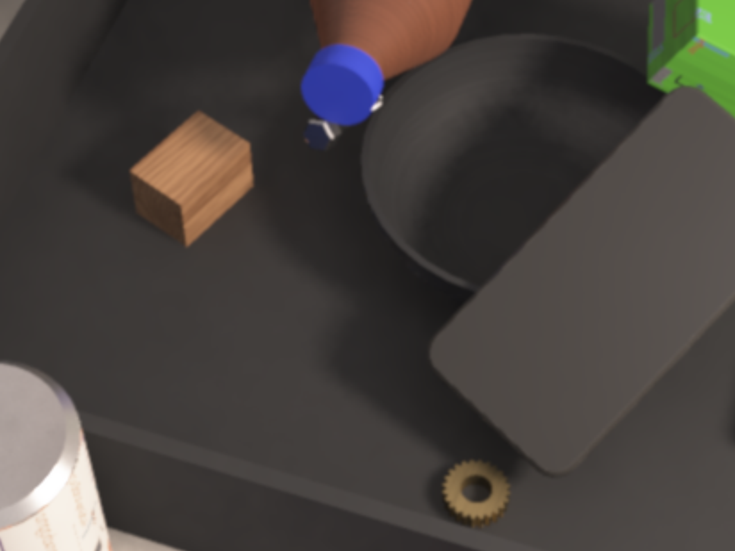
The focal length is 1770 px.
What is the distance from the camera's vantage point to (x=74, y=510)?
0.592 meters

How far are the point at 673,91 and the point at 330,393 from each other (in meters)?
0.184

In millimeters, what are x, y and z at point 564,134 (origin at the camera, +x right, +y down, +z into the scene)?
(88, -63, 798)

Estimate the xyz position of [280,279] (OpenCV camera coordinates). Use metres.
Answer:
(-0.037, 0.002, 0.765)

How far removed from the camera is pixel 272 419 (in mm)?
723

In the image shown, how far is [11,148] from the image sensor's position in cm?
77.4

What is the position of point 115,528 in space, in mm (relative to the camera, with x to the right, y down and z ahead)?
(-99, 100, 696)

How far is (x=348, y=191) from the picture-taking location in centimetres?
79.3

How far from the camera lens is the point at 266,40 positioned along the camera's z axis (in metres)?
0.847

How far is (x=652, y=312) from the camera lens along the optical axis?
26.98 inches

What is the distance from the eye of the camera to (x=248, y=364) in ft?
2.424

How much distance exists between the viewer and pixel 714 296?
684mm

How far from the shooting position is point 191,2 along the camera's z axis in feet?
2.827
